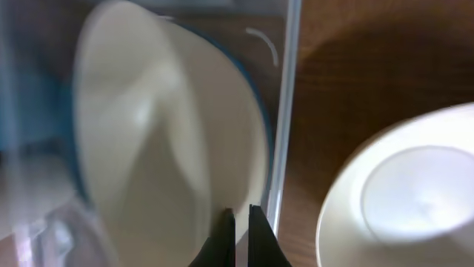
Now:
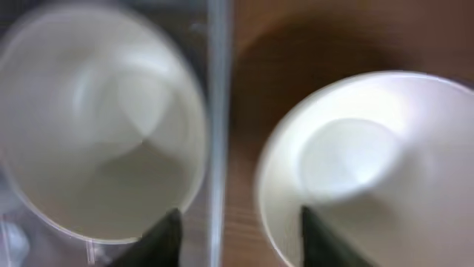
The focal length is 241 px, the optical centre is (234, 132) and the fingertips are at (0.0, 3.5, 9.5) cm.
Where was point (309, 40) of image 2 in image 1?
[387, 49]
